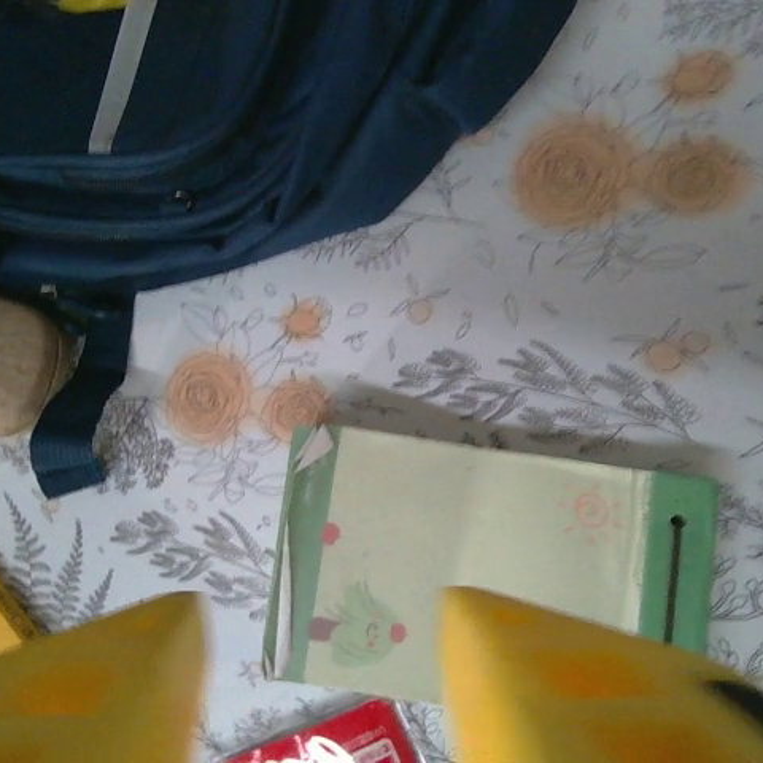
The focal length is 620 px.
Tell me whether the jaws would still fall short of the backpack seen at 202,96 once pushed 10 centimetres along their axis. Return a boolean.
true

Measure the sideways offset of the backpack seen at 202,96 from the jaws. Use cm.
4.0 centimetres to the left

